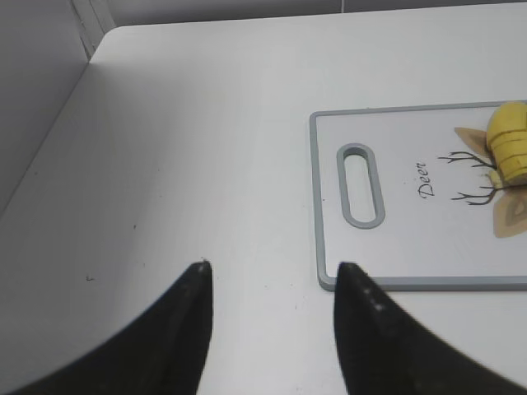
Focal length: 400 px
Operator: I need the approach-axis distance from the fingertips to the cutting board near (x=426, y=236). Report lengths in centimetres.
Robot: 22.7
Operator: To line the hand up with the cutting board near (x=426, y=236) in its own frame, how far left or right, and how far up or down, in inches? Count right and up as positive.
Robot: (5.6, -3.9)
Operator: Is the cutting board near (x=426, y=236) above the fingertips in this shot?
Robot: yes
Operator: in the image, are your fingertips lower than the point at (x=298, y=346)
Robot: no
